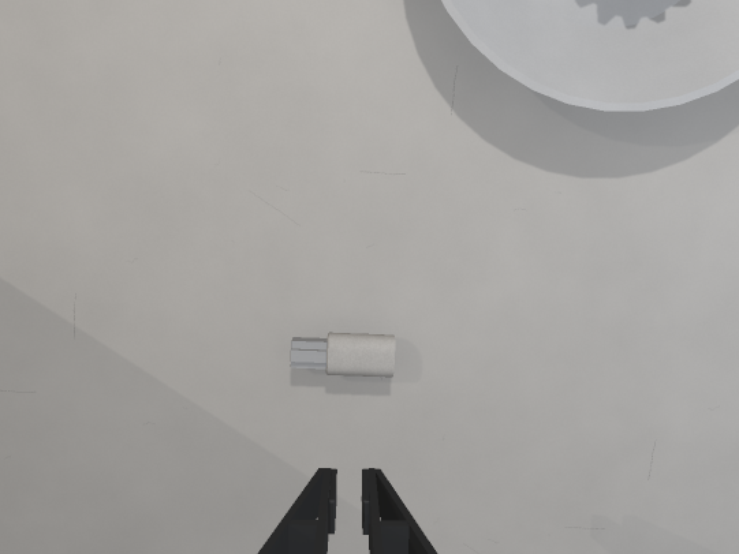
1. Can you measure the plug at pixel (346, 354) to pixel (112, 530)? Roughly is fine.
0.14 meters.
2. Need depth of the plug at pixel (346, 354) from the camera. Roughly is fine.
0.22 meters.
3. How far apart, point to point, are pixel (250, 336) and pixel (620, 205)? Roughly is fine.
0.17 meters.
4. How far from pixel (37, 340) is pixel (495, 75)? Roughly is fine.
0.22 meters.
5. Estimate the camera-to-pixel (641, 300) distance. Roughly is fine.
0.24 meters.
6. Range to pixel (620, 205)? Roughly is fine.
0.23 meters.
